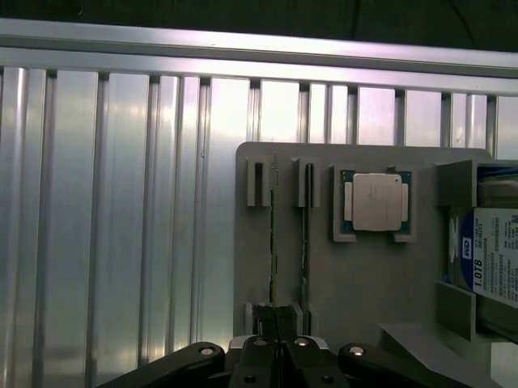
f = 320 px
Prompt: Guess how far the square silver processor is from the lens. (Unit: mm)
Response: The square silver processor sits 237 millimeters from the camera.

Prompt: the square silver processor, width
(Unit: mm)
Response: The width of the square silver processor is 37 millimeters.

